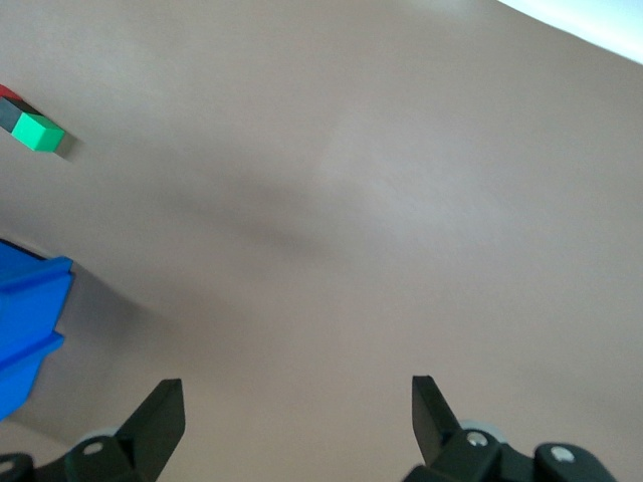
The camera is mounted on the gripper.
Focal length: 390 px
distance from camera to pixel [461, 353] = 54.5 cm.
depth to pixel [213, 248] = 54.5 cm.
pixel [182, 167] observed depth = 53.1 cm.
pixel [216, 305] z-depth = 55.7 cm.
